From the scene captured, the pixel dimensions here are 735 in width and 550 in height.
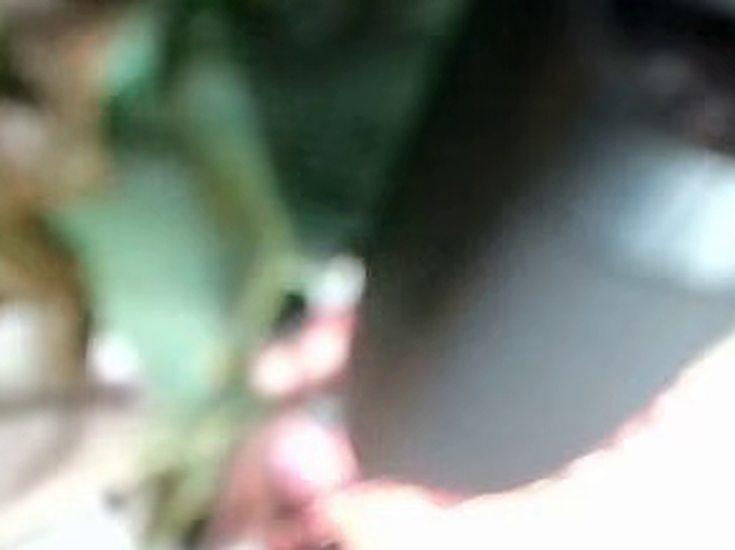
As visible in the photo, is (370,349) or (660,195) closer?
(660,195)

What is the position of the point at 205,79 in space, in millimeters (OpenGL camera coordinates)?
(-19, 23, -88)

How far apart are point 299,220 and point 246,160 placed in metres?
0.01

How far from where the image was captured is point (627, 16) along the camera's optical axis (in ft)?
0.15

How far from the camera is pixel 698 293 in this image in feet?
0.16

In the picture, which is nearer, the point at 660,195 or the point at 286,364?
the point at 660,195

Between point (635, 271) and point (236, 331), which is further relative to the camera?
point (236, 331)

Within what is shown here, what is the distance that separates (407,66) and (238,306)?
4.0 cm

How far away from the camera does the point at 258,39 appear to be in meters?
0.08

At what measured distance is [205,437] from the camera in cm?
10.4

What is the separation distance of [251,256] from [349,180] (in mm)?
16

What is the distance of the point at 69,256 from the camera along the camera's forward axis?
9.6 centimetres

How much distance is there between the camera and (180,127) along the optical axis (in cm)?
9.3

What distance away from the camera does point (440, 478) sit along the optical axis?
8.1 cm

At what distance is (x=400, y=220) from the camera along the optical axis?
0.216ft

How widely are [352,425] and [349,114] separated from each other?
0.04 metres

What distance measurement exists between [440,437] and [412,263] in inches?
0.83

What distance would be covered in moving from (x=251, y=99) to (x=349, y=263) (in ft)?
0.07

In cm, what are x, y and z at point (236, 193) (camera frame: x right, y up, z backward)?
(-1.6, 1.0, -9.4)

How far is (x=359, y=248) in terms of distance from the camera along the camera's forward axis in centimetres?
8.4

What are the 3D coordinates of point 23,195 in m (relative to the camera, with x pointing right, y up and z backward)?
(-0.046, 0.011, -0.100)
